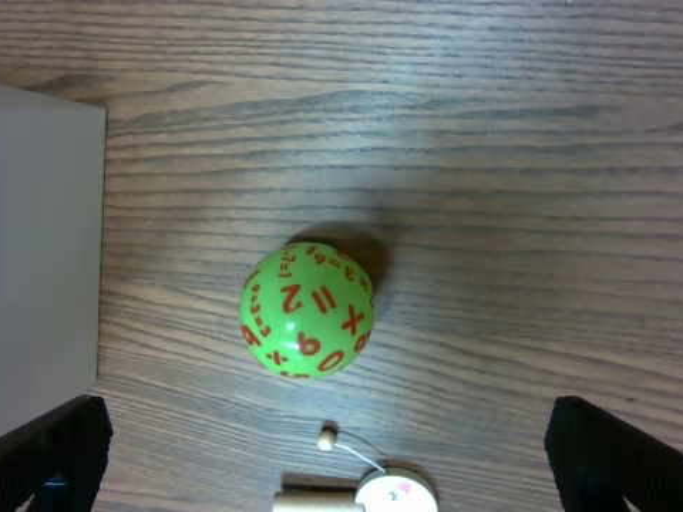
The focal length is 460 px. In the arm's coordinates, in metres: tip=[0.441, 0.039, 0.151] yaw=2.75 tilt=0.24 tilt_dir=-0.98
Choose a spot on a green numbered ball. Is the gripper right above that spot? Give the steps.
Green numbered ball: pixel (308, 286)
Spot straight below the gripper: (383, 234)
Gap right in the picture ~ -0.027 m
Gap up in the picture ~ -0.010 m
Picture right, in the arm's axes = (cos(yaw), sin(yaw)) = (cos(2.75), sin(2.75)) = (-0.924, 0.382)
Picture up, in the arm's axes = (-sin(yaw), cos(yaw)) = (-0.382, -0.924)
Move = gap right * picture right + gap up * picture up = -0.027 * (-0.924, 0.382) + (-0.010) * (-0.382, -0.924) = (0.029, -0.001) m
New position = tip + move = (0.441, 0.039) + (0.029, -0.001) = (0.470, 0.038) m
Distance to move = sqrt(0.029**2 + (-0.001)**2) = 0.029 m
Lined up (within 0.02 m)? 0.029 >= 0.02, so no
